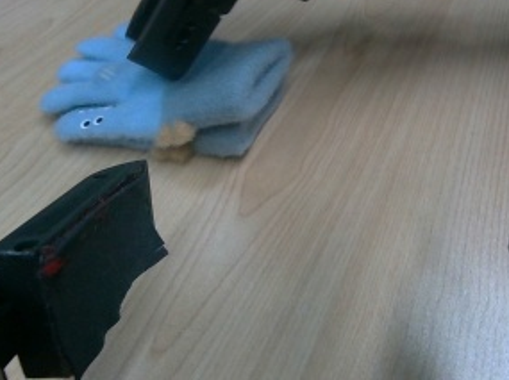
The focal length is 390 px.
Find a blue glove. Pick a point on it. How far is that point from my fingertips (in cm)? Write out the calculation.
Where the fingertips would meet: pixel (329, 191), depth ≈ 11.4 cm
Blue glove: pixel (202, 113), depth ≈ 17.0 cm
Forward = object depth - fingertip depth = 17.0 - 11.4 = 5.6 cm
Right of the fingertips ≈ -5.1 cm
Down from the fingertips ≈ -3.1 cm
Straight-line distance = √(forward² + right² + down²) = √(5.6² + (-5.1)² + (-3.1)²) = 8.2 cm
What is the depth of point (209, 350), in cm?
12.8
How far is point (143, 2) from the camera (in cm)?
17.9
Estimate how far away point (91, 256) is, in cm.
7.0
